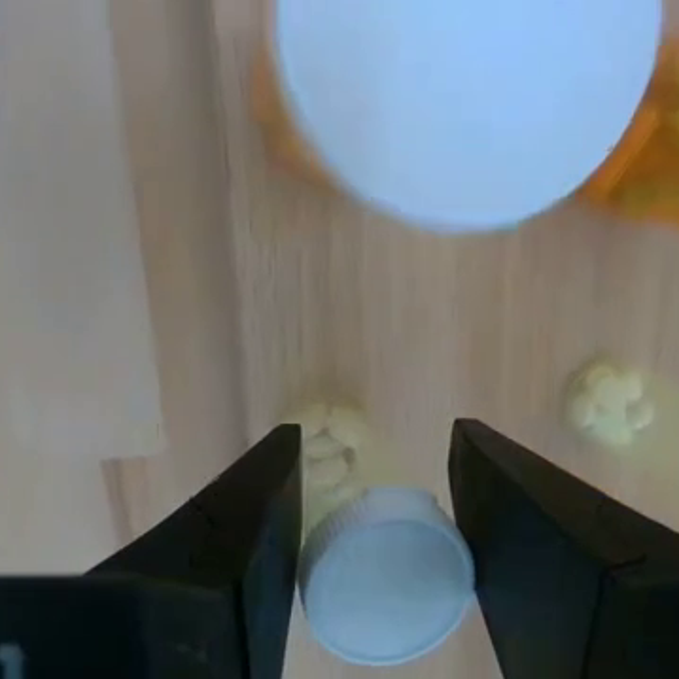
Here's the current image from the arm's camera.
**Question:** distance camera the small white-capped medicine bottle located at 386,577
**Answer:** 3.4 inches

**Question:** Could you estimate how far the big white cap located at 460,86 is from the fingertips of the gripper?
**Answer:** 2.5 inches

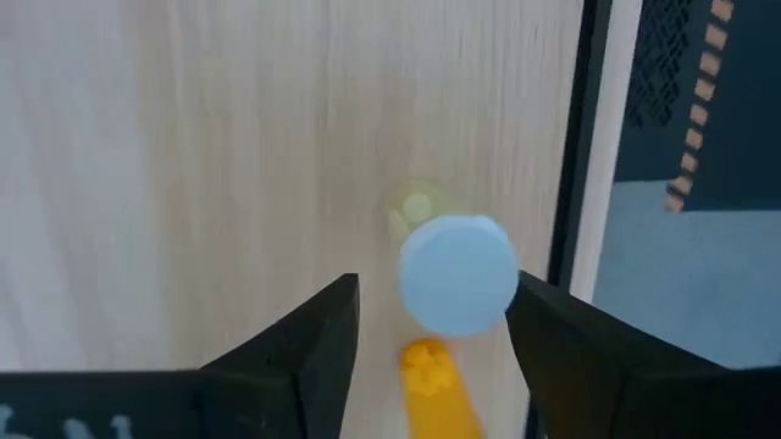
**Question:** distance camera the orange bottle located at 435,389
**Answer:** 5.5 inches

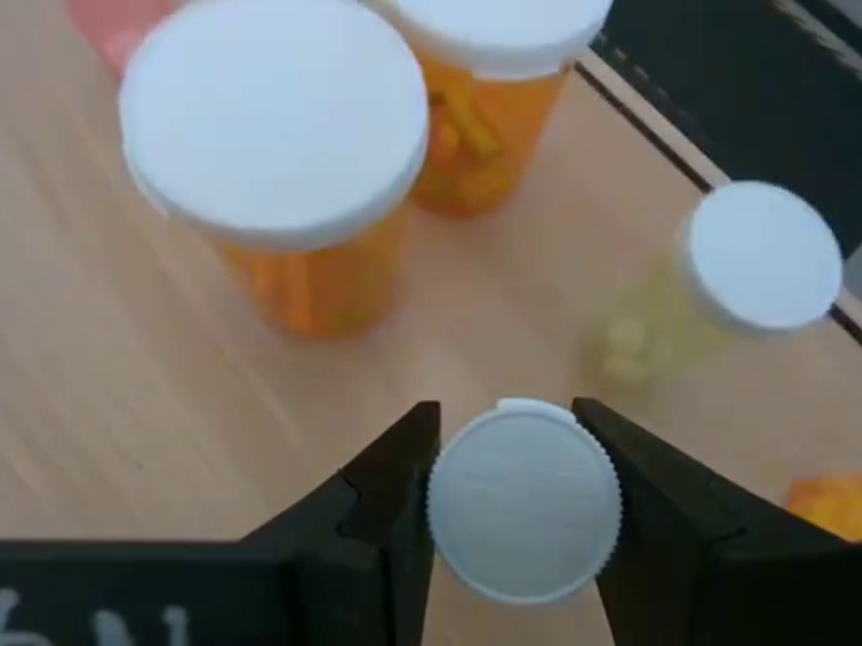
**Question:** distance camera the small white-capped bottle located at 525,499
**Answer:** 3.2 inches

